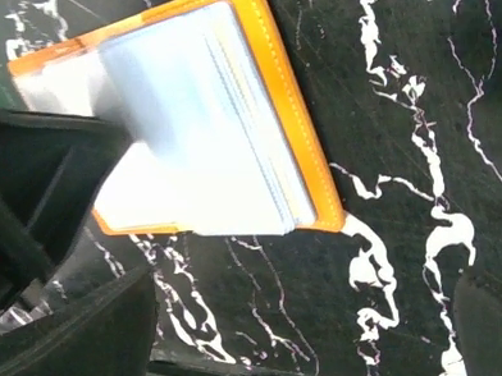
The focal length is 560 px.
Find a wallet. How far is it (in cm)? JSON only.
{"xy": [179, 72], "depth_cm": 21.0}
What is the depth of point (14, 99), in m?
0.293
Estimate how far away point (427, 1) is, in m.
0.168
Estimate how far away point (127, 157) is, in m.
0.258
